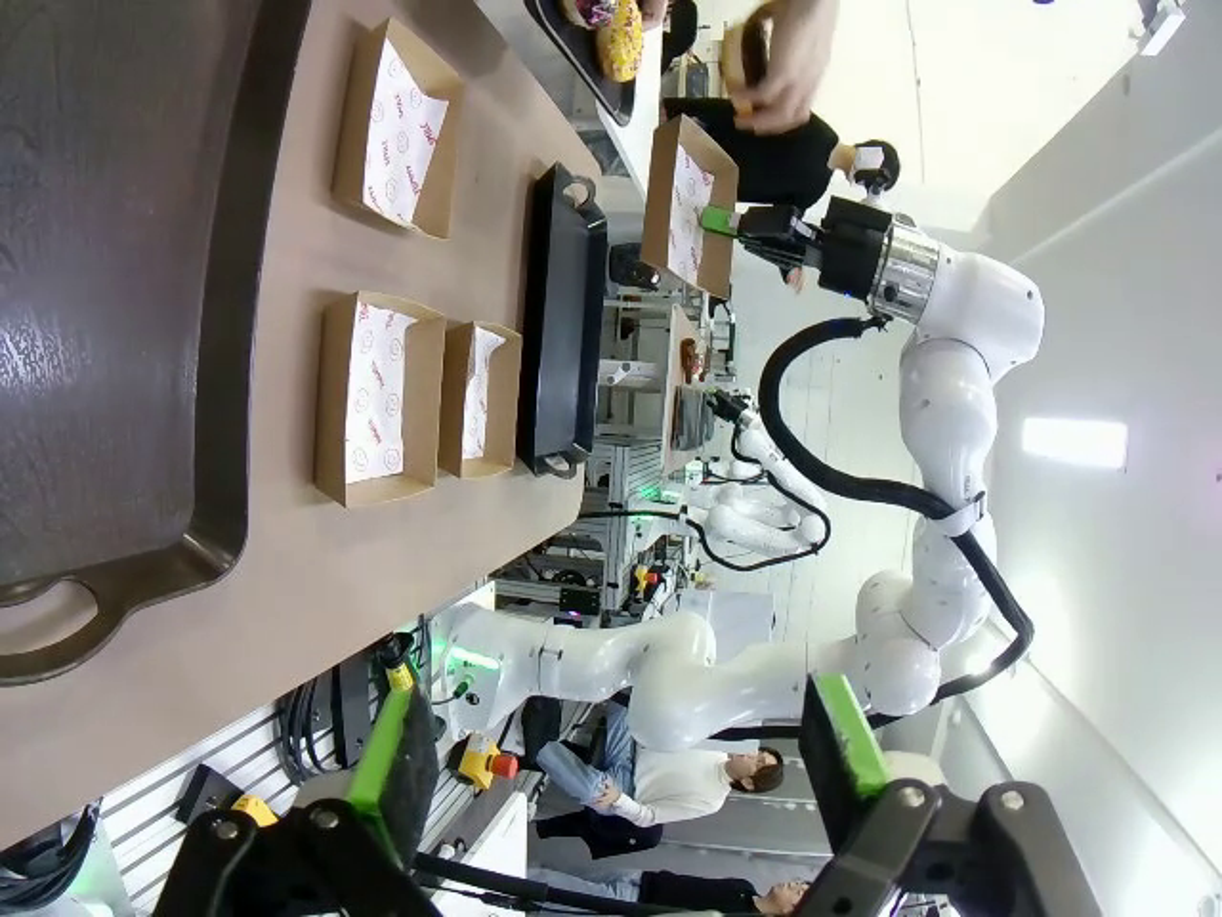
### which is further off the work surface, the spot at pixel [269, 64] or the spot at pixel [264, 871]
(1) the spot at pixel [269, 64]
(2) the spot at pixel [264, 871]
(2) the spot at pixel [264, 871]

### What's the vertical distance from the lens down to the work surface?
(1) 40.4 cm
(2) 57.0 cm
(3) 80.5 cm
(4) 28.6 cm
(4) 28.6 cm

